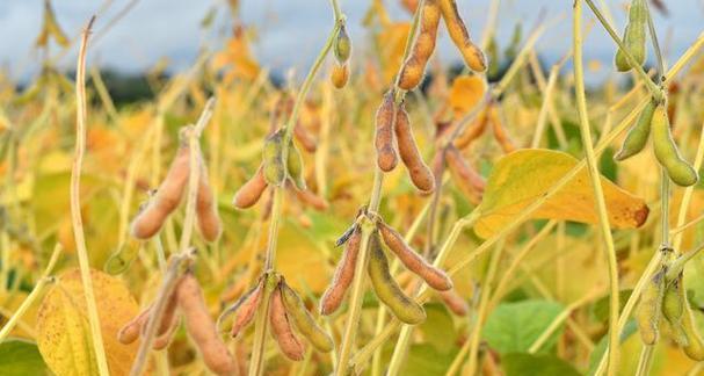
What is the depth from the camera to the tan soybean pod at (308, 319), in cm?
38.4
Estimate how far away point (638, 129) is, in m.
0.401
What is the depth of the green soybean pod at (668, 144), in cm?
38.2
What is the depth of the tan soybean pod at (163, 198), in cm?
31.2
